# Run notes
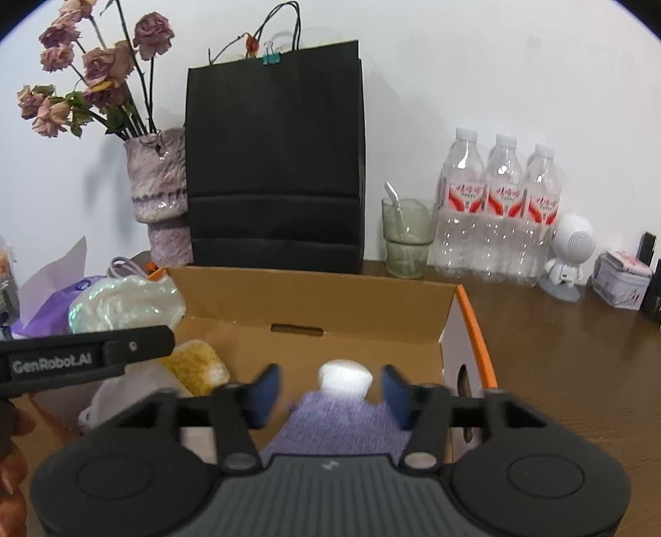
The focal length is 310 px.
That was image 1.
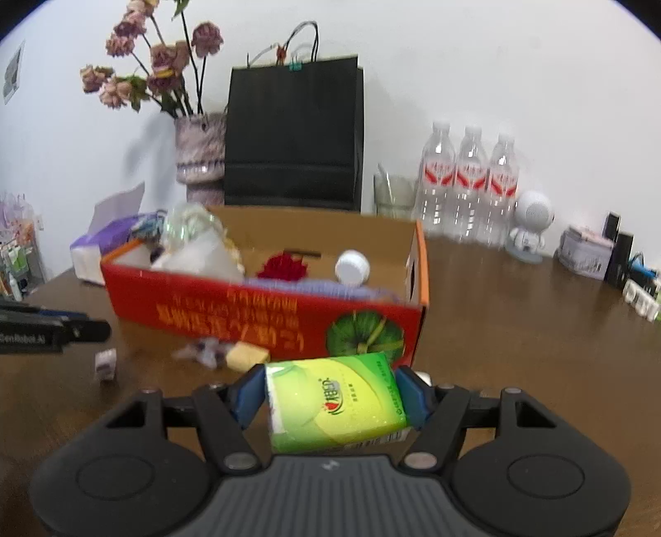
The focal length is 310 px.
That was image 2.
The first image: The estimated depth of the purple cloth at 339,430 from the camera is 8 inches.
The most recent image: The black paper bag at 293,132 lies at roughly 19 inches from the camera.
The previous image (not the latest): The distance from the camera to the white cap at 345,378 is 10 inches.
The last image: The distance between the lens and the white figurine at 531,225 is 19 inches.
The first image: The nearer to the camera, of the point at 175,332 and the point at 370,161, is the point at 175,332.
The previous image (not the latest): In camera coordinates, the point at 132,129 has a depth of 14 inches.
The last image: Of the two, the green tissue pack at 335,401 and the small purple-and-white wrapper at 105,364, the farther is the small purple-and-white wrapper.
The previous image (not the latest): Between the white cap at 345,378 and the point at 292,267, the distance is 9 inches.
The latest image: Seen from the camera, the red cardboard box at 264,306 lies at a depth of 9 inches.
